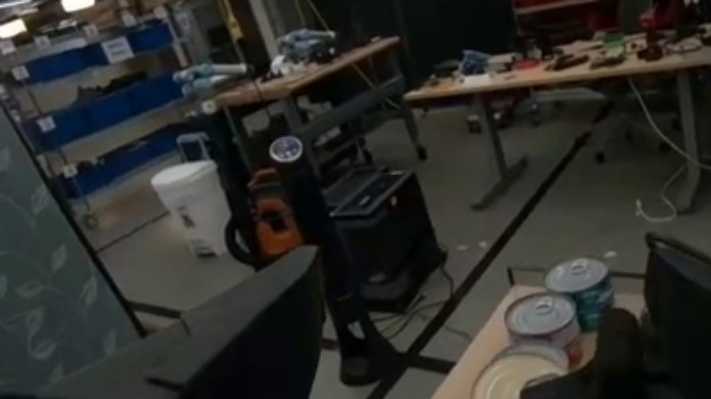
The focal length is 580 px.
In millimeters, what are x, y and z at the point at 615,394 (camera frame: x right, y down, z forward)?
(186, 140, 394)

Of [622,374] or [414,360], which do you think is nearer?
[622,374]

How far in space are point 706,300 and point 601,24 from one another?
13.273 feet

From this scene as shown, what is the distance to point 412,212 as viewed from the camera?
2.841 metres

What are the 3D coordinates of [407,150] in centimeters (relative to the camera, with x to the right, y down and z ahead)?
(44.7, -41.5, 483.9)

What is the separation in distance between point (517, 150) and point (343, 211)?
1.957 meters

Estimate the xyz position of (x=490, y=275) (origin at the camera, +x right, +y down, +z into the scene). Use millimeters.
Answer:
(661, 367, 2752)

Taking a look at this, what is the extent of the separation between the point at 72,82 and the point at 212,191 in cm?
269.7

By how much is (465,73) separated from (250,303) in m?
3.437

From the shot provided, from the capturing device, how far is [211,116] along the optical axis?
153.54 inches

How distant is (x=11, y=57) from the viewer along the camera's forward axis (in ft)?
17.462

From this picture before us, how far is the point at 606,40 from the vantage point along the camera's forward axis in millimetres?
3111

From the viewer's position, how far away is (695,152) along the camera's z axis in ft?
9.021

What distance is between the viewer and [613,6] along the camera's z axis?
3.525 metres

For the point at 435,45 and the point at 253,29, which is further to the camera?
the point at 253,29

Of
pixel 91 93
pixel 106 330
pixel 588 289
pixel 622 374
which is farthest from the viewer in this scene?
pixel 91 93

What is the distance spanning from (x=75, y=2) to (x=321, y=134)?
3.499m

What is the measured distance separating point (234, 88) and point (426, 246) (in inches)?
71.72

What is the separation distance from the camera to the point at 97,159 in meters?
5.537

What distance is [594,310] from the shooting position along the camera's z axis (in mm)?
677

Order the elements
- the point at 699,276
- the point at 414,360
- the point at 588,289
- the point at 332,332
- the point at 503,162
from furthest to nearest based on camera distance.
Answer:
1. the point at 503,162
2. the point at 332,332
3. the point at 414,360
4. the point at 588,289
5. the point at 699,276

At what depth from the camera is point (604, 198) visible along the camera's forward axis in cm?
305.1

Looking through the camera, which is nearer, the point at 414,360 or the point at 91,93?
the point at 414,360
